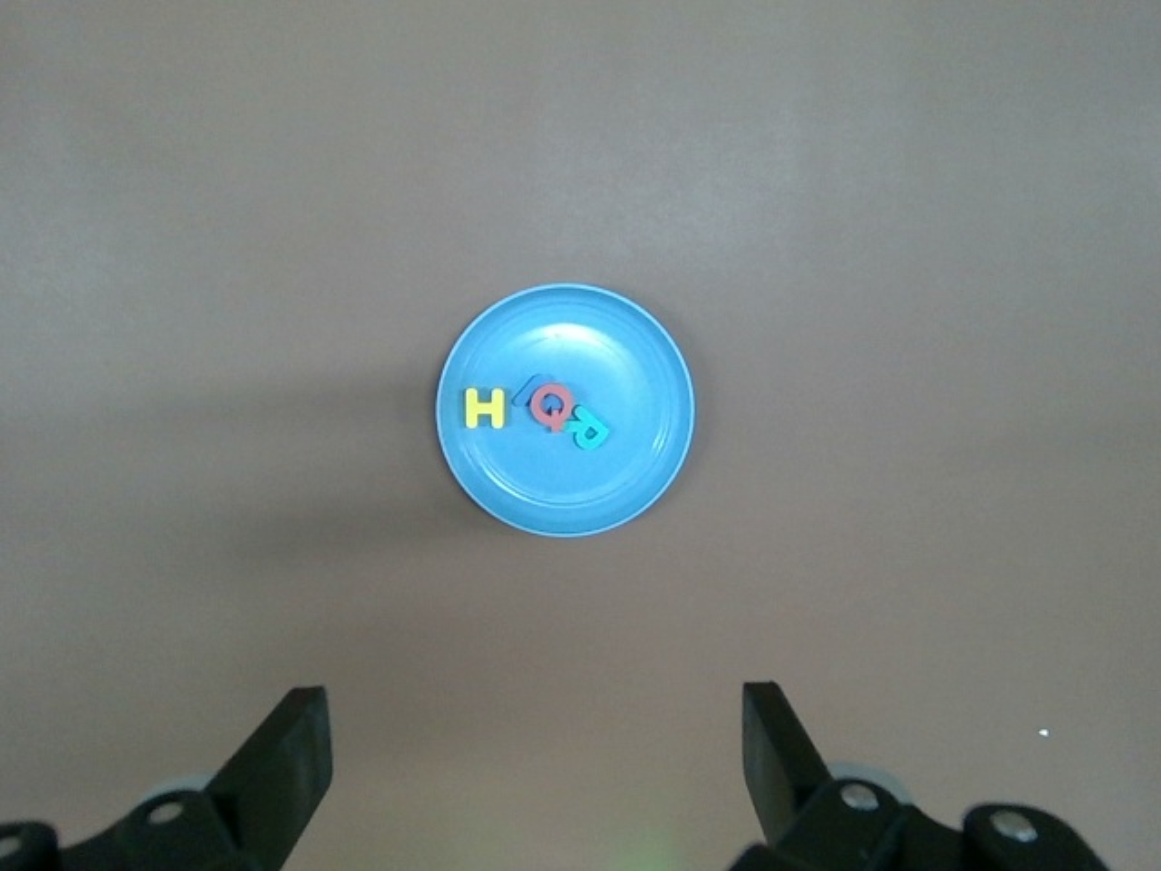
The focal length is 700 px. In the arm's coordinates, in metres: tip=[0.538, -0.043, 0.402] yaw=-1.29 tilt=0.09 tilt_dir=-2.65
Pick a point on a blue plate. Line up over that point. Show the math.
Blue plate: at (566, 389)
Where the gripper would land: (555, 412)
Offset right in the picture ≈ 0.010 m
Offset up in the picture ≈ 0.017 m
Picture right, in the arm's axes = (cos(yaw), sin(yaw)) = (cos(-1.29), sin(-1.29)) = (0.277, -0.961)
Picture up, in the arm's axes = (-sin(yaw), cos(yaw)) = (0.961, 0.277)
Move = offset right * picture right + offset up * picture up = 0.010 * (0.277, -0.961) + 0.017 * (0.961, 0.277) = (0.019, -0.005) m
New position = tip + move = (0.538, -0.043) + (0.019, -0.005) = (0.557, -0.048) m
Length of the move = sqrt(0.019^2 + (-0.005)^2) = 0.01965 m
Lined up to begin with (within 0.02 m)? 0.01965 < 0.02, so yes
